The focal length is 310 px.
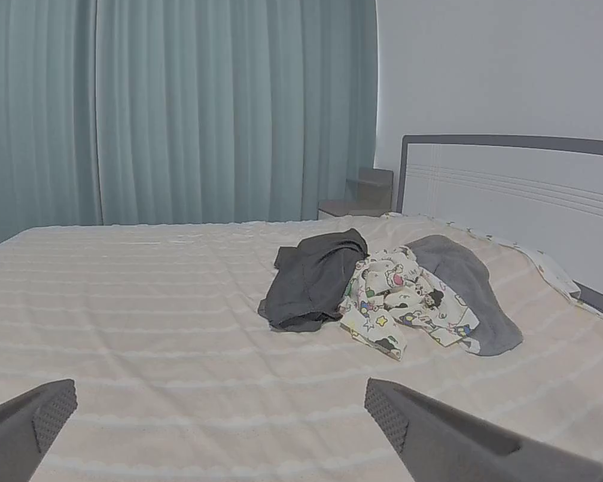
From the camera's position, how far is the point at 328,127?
6.146 feet

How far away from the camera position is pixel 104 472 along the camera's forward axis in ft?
0.822

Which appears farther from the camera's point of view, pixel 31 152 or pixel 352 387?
pixel 31 152

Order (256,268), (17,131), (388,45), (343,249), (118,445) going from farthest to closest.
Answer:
(388,45) → (17,131) → (256,268) → (343,249) → (118,445)

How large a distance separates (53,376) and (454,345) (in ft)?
2.369

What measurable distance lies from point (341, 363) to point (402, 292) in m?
0.257

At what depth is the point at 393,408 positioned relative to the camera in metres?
0.092

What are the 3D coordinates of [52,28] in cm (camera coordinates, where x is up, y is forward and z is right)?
(115.7, 106.8, -124.4)

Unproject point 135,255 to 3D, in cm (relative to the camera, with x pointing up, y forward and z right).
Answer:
(-5.3, 93.6, -55.1)

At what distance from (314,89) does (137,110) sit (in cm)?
102.5

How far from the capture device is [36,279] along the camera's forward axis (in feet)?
2.163

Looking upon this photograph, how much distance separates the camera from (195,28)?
1383 mm

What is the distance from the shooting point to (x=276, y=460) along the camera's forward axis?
327 millimetres

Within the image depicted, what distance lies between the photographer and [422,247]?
848 millimetres

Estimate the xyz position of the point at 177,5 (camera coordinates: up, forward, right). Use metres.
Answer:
(1.282, 1.306, -0.593)

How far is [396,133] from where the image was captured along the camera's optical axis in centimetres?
177.4

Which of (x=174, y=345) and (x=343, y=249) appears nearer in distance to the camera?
(x=174, y=345)

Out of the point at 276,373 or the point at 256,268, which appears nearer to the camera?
the point at 276,373

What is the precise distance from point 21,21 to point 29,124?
0.614 metres

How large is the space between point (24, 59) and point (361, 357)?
2.011 meters

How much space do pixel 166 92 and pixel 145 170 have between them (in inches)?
17.39

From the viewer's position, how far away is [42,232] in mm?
1085

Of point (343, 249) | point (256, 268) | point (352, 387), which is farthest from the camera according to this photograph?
point (256, 268)
